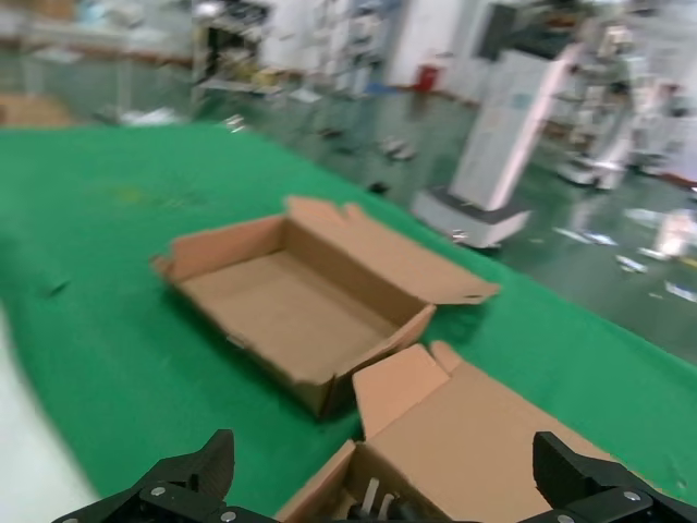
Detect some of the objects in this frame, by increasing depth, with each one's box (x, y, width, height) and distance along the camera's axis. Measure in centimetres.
- open cardboard box: [277, 343, 336, 180]; 35.5 cm
- open cardboard box: [154, 197, 344, 219]; 55.0 cm
- white robot pedestal: [412, 27, 165, 221]; 256.7 cm
- white robot pedestal: [558, 146, 71, 44]; 473.7 cm
- red bucket: [414, 64, 27, 29]; 629.3 cm

